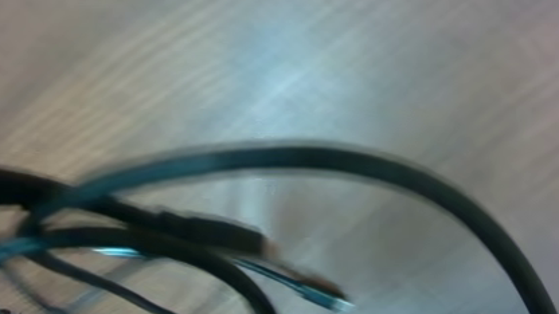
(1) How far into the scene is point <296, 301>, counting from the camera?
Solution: About 26.4 cm
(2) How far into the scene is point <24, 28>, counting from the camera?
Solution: About 27.9 cm
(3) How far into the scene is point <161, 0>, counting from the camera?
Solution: About 26.8 cm
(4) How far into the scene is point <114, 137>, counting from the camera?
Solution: About 27.4 cm
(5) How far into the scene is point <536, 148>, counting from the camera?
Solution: About 24.6 cm
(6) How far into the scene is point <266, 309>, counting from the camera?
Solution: About 26.6 cm
